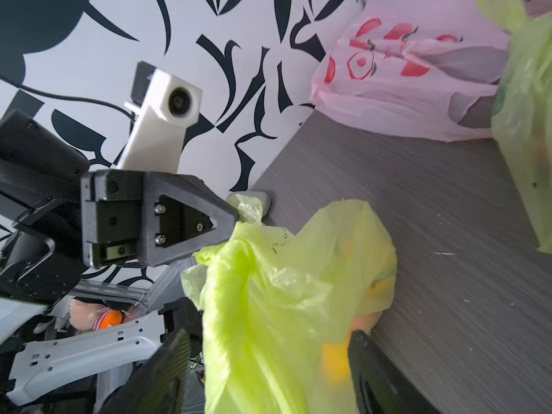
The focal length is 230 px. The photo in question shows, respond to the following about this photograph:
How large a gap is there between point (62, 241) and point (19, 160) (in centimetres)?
7.7

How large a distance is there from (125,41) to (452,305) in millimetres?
659

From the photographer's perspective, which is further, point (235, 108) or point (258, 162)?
point (258, 162)

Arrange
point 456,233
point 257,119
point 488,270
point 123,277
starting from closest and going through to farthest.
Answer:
point 488,270, point 456,233, point 257,119, point 123,277

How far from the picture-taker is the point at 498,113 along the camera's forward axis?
0.842ft

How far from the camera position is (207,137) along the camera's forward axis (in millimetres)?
589

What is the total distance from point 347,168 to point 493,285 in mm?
286

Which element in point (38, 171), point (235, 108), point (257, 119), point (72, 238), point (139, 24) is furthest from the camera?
point (257, 119)

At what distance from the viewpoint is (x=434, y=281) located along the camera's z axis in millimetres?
329

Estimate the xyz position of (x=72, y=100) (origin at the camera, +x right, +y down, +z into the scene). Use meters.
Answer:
(-0.376, -0.184, 0.427)

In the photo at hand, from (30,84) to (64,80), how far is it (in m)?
0.048

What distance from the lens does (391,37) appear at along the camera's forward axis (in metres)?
0.491

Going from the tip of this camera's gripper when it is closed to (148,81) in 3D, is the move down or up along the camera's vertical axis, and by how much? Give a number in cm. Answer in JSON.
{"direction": "up", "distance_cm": 14.1}

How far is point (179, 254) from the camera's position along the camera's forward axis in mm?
171

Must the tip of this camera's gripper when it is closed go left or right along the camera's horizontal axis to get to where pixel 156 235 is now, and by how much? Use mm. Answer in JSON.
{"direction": "left", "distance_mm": 90}

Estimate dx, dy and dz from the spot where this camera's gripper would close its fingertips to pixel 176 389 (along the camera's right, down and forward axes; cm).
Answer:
(-3.5, 0.8, -1.5)

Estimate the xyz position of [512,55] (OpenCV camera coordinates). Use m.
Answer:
(0.243, -0.145, 0.241)

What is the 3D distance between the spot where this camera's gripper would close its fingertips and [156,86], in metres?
0.180

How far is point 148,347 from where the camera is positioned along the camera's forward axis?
372 mm

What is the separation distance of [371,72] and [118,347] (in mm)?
656

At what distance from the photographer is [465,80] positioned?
0.381 meters

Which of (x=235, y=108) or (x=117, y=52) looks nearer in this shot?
(x=117, y=52)

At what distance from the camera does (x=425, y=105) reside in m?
0.408

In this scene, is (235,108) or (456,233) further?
(235,108)

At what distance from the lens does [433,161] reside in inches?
15.32

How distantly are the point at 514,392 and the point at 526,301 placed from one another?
0.303 ft

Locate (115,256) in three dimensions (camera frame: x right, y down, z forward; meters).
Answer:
(-0.121, 0.035, 0.173)
